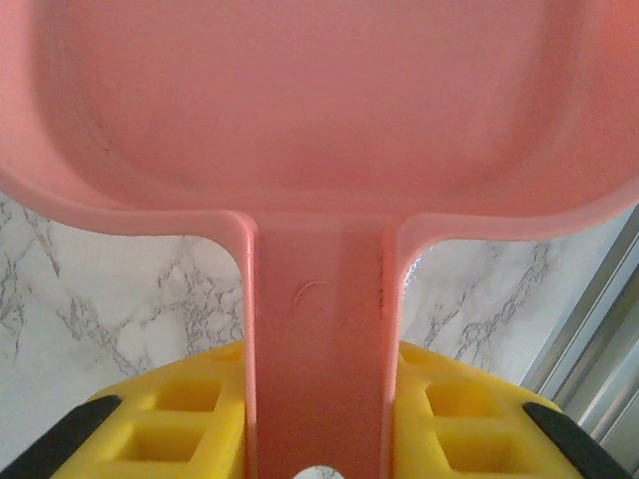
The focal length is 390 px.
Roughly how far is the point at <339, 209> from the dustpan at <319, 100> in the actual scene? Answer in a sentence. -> It's about 29mm.
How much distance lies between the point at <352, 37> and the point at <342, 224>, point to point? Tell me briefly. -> Straight line: 58mm.
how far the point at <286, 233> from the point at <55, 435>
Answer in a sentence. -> The distance is about 49mm.
